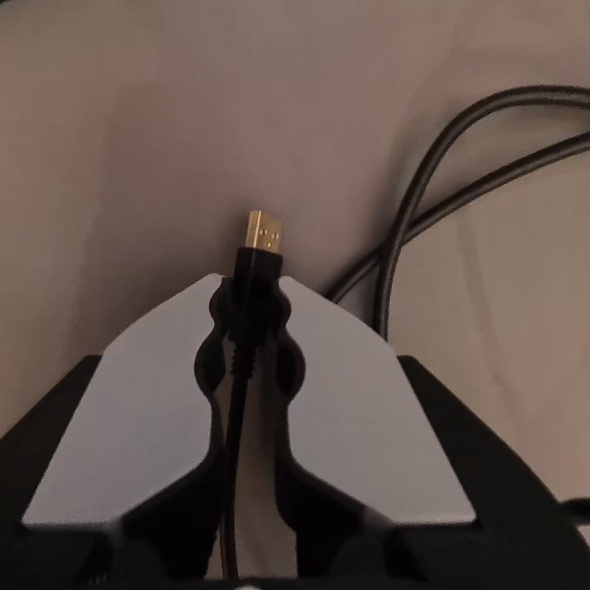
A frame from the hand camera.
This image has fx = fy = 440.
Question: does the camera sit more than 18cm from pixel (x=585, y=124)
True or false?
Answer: false

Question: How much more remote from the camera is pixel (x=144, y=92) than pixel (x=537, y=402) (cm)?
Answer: 2.7cm behind.

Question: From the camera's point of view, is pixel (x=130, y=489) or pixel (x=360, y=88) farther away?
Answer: pixel (x=360, y=88)

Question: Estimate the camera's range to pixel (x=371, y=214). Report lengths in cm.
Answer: Roughly 14.9cm from the viewpoint.

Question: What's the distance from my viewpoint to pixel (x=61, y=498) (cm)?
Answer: Close to 6.3cm.

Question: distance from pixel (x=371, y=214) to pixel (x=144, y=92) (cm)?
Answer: Just about 9.8cm.

